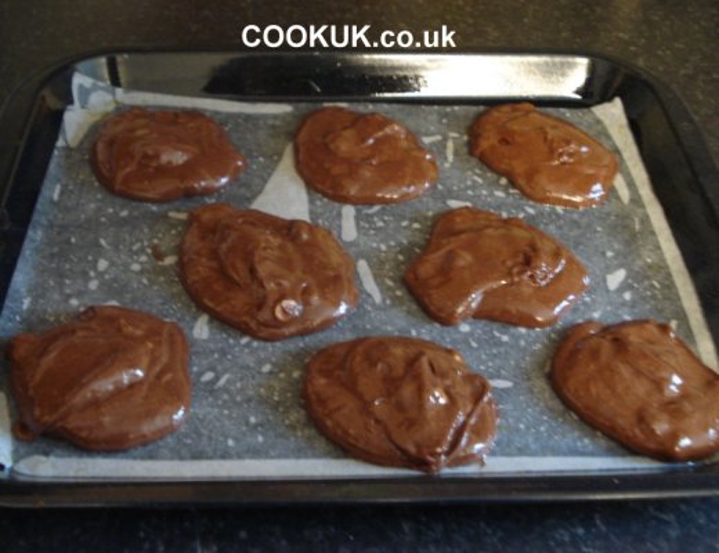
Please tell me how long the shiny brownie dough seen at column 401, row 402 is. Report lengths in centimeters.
8.5 centimetres

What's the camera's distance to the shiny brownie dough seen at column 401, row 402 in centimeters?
57.7 centimetres

